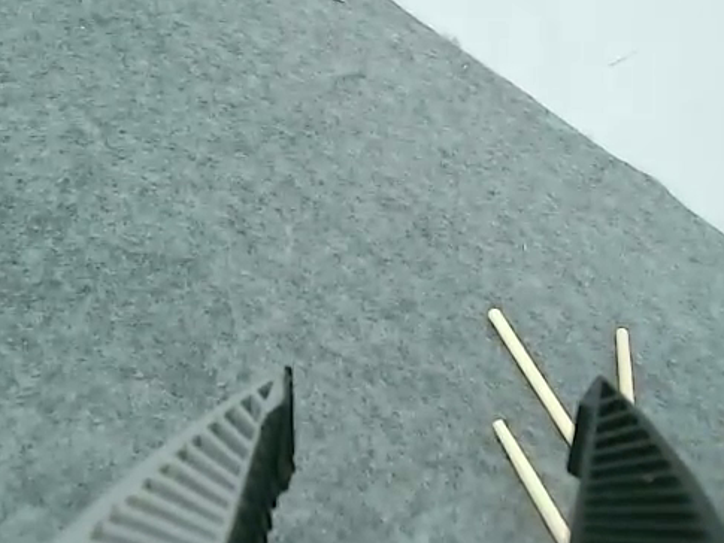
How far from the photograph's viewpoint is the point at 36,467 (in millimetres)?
185

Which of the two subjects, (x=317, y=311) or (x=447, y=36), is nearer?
(x=317, y=311)

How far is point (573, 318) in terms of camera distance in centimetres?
30.4

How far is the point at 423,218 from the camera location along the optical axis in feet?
1.03

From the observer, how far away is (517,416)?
0.836 feet

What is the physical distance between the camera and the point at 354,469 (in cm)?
21.7

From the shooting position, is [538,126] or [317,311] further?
[538,126]

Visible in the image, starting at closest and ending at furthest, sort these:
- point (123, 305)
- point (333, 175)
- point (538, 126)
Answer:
1. point (123, 305)
2. point (333, 175)
3. point (538, 126)

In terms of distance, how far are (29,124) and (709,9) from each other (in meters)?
0.35

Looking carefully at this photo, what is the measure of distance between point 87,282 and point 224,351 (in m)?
0.05

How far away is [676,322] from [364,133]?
18.0cm

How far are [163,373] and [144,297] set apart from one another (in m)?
0.03

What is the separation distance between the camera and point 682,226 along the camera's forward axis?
392mm

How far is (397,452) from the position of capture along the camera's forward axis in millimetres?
226

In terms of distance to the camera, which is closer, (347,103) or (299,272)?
(299,272)

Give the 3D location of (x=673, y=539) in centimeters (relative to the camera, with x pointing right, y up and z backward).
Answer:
(3.9, -3.3, -8.3)

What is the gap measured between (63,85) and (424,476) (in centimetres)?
22.5

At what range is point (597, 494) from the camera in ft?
0.31

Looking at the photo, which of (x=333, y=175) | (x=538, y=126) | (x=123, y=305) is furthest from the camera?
(x=538, y=126)

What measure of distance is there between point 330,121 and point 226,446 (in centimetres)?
26.4

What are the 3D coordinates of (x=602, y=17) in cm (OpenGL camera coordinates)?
(14.6, 15.4, -41.2)

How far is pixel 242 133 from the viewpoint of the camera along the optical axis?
0.32 metres

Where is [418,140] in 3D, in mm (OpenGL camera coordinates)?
(30, 70, -360)
